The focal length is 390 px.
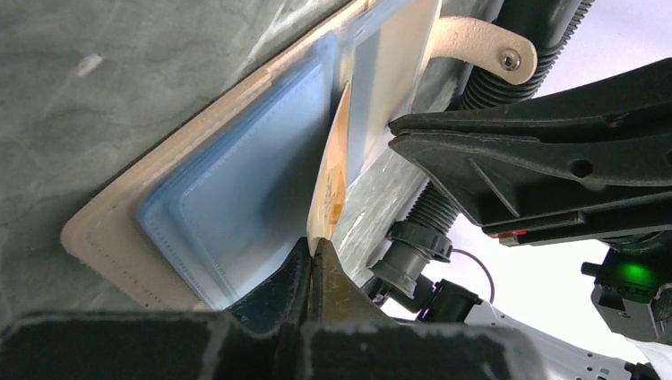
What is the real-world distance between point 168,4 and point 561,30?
246mm

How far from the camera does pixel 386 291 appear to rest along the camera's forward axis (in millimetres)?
595

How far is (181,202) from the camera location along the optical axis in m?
0.083

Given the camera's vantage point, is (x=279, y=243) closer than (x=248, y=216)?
No

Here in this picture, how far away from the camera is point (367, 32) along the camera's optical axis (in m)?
0.121

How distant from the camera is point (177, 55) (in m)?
0.076

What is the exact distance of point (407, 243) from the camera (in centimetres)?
38.9

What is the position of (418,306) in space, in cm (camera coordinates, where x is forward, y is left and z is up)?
(60.7, -13.1, -18.5)

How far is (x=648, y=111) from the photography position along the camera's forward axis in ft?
0.537

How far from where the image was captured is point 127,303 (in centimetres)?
10.6

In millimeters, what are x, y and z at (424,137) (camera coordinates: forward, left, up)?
(176, -40, 24)

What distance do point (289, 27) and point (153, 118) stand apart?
0.140ft

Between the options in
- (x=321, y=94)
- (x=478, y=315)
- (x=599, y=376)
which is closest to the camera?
(x=321, y=94)

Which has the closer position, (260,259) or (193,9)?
(193,9)

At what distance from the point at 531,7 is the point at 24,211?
0.855ft

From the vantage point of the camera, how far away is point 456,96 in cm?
31.4

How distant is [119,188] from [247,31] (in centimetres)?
4.4

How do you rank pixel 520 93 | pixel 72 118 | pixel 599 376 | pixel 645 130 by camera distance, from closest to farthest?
pixel 72 118
pixel 645 130
pixel 520 93
pixel 599 376

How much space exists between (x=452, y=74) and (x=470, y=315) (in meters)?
0.413

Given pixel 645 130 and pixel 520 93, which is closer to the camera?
pixel 645 130

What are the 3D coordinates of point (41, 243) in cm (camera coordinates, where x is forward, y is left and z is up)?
(7.3, 5.7, -1.0)

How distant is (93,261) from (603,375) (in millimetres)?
552

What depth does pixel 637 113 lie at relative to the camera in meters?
0.164
